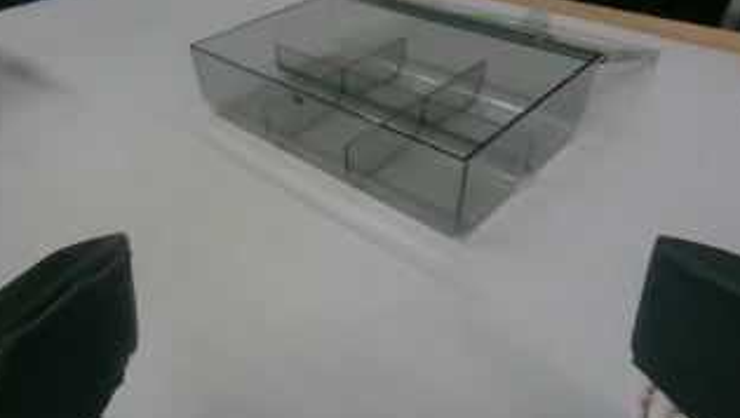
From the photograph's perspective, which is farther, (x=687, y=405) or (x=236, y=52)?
(x=236, y=52)

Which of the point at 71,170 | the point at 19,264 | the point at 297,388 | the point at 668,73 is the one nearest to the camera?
the point at 297,388

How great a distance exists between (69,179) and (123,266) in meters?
0.23

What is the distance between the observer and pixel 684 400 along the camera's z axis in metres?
0.08

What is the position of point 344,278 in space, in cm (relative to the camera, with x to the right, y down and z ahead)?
(-1.1, 2.8, 20.9)

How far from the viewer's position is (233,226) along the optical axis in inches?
9.17

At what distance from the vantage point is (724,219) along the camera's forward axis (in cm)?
23.6

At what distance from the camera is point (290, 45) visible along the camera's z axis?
339mm

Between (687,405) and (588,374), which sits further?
(588,374)

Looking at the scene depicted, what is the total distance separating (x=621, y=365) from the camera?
0.18 meters

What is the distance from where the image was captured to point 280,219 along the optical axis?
0.24 m

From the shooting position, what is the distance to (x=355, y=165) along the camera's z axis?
240 millimetres

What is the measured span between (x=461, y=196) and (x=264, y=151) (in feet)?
0.41

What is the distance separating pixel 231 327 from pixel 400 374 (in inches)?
2.58

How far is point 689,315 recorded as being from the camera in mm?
81

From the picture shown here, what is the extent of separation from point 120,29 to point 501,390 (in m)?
0.42

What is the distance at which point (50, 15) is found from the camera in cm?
45.9

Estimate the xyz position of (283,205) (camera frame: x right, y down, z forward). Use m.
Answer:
(-0.042, -0.002, 0.244)

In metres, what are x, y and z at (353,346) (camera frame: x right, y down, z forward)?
(-0.006, 0.050, 0.184)

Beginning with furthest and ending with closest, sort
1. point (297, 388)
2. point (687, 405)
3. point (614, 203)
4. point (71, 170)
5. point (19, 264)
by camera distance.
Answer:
point (71, 170)
point (614, 203)
point (19, 264)
point (297, 388)
point (687, 405)

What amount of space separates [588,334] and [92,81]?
34.7 cm

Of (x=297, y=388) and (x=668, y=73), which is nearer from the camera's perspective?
(x=297, y=388)

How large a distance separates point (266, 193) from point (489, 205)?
0.11m
